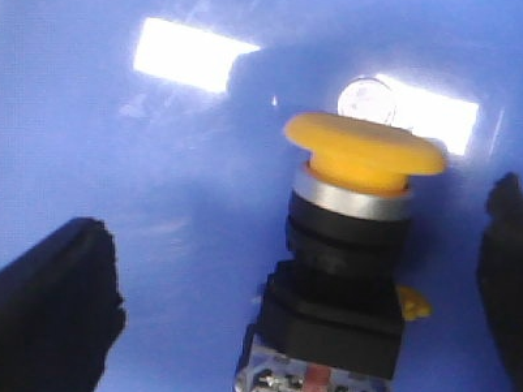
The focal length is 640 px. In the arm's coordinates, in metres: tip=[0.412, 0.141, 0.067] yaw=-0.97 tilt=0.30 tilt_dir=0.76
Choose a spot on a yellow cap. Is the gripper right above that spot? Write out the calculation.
Yellow cap: at (364, 156)
Going straight down, the gripper lands at: (297, 253)
Offset right in the image ~ 0.014 m
Offset up in the image ~ 0.022 m
Image right, in the arm's axes = (cos(yaw), sin(yaw)) = (cos(-0.97), sin(-0.97)) = (0.565, -0.825)
Image up, in the arm's axes = (-sin(yaw), cos(yaw)) = (0.825, 0.565)
Move = offset right * image right + offset up * image up = 0.014 * (0.565, -0.825) + 0.022 * (0.825, 0.565) = (0.026, 0.001) m
Goal = tip + move = (0.412, 0.141) + (0.026, 0.001) = (0.438, 0.142) m
Length of the move = sqrt(0.026**2 + 0.001**2) = 0.026 m
Lined up (within 0.02 m)? 0.026 >= 0.02, so no
